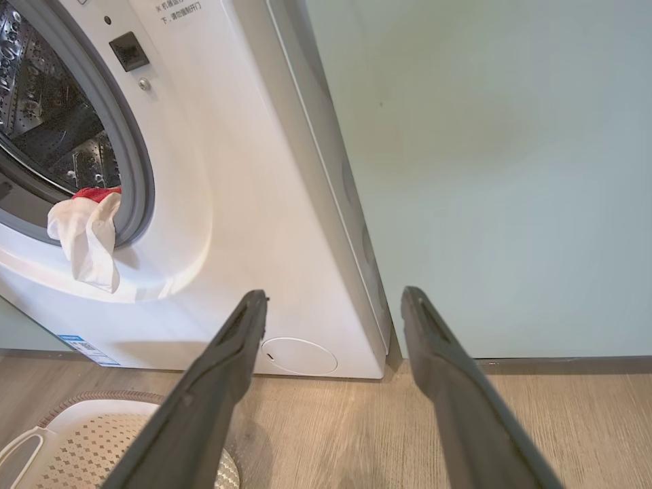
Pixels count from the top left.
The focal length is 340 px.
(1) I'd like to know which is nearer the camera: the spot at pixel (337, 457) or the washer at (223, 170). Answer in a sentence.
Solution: The washer at (223, 170) is nearer.
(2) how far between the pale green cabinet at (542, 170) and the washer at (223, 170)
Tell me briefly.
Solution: Close to 0.232 m.
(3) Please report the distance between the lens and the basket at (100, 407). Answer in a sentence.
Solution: The basket at (100, 407) sits about 0.466 m away.
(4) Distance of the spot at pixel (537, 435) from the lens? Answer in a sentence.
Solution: I'd estimate 0.393 m.
